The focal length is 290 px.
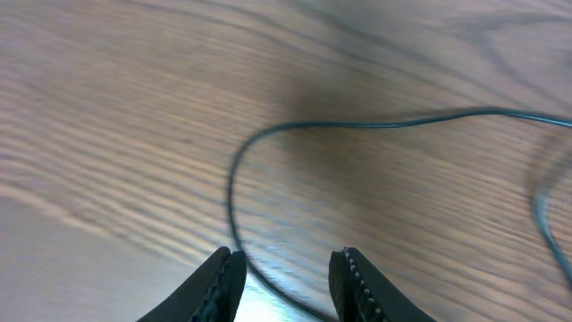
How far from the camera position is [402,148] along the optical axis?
0.758 feet

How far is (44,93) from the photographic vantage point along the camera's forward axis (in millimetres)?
249

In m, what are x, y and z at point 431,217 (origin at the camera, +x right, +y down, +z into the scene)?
(0.111, 0.043, 0.223)

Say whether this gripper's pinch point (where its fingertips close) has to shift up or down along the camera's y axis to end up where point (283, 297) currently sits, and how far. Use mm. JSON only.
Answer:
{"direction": "down", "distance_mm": 70}

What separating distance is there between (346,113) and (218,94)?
0.107 m

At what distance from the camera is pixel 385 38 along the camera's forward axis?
0.797 ft

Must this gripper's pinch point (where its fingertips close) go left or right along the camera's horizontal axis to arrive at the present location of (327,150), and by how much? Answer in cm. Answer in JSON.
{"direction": "right", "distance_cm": 3.3}

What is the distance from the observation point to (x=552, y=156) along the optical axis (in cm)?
22.5

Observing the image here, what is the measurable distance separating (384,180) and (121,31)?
25.9 centimetres

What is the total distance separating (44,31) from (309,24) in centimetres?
23.7

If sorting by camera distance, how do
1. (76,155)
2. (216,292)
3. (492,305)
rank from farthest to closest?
(76,155)
(492,305)
(216,292)

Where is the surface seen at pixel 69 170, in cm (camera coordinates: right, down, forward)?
(-18.3, 0.7, 24.0)

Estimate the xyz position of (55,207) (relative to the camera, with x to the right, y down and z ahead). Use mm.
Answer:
(-191, 38, 236)

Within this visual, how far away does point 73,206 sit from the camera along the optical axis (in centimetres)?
23.5

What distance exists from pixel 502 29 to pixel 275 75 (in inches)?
7.61

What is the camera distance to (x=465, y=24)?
0.792ft

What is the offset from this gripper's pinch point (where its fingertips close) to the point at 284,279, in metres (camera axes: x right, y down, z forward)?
(-0.002, 0.057, 0.126)

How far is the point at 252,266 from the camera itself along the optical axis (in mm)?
224

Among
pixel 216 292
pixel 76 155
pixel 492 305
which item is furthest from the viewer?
pixel 76 155

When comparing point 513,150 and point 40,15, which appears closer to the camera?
point 513,150

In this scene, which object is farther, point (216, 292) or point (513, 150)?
point (513, 150)

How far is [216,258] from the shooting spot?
0.089 metres

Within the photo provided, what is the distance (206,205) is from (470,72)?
24.0 cm

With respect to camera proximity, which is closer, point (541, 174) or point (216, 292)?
point (216, 292)

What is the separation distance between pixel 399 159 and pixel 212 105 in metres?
0.159

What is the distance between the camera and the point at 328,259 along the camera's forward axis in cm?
22.2

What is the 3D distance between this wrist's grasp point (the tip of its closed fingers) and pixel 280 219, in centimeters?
13.3
